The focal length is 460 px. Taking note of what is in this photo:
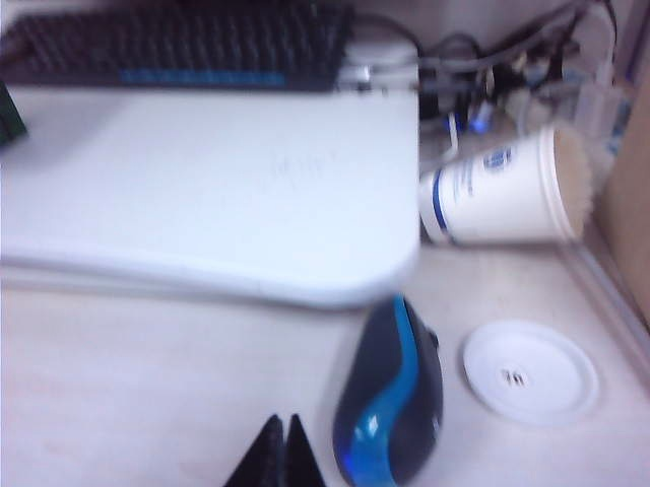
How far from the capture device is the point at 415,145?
37.3 centimetres

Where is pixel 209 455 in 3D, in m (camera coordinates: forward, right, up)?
(0.233, -0.061, -0.107)

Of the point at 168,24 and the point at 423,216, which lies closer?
the point at 423,216

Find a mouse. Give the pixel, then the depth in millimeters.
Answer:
(393, 412), 192 millimeters

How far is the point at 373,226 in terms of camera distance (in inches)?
11.34

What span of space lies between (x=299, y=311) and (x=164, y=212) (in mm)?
114

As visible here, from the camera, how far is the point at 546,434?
23.3 cm

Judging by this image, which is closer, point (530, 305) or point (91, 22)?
point (530, 305)

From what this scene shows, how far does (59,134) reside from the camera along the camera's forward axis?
0.42m

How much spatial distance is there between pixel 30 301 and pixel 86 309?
1.73 inches

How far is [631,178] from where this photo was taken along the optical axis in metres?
0.31

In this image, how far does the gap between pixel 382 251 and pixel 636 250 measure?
0.17m

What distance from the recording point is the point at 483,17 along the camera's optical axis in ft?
1.78

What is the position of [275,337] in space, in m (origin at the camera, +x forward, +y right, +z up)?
(0.291, -0.035, -0.060)

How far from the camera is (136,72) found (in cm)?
48.4

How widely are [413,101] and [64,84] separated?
375 mm

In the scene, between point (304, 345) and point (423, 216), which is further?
point (423, 216)

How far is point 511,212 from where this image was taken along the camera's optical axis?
0.974ft
